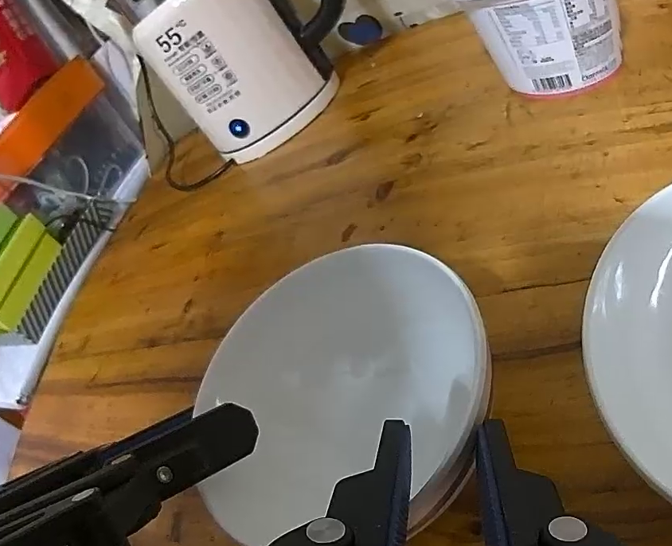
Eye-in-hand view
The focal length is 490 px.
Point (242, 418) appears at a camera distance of 16 cm.
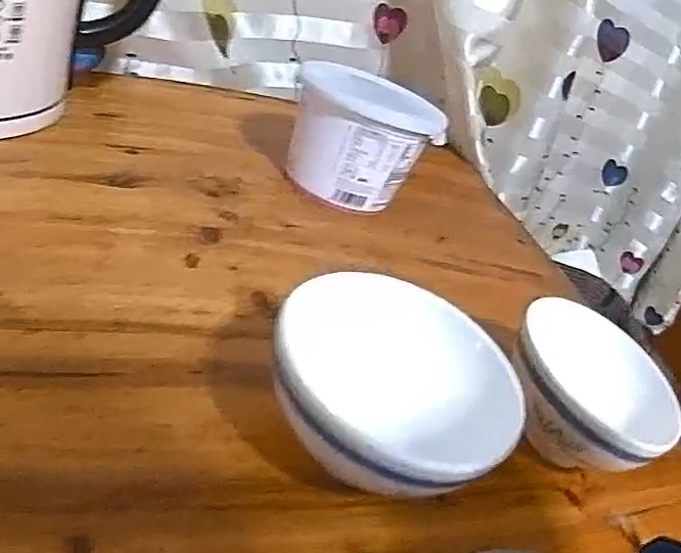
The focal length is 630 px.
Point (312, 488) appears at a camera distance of 26 cm.
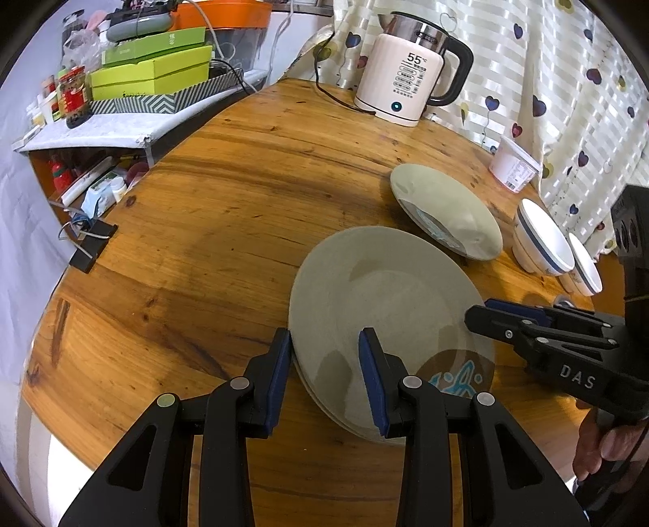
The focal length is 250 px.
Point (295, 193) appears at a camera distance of 22 cm.
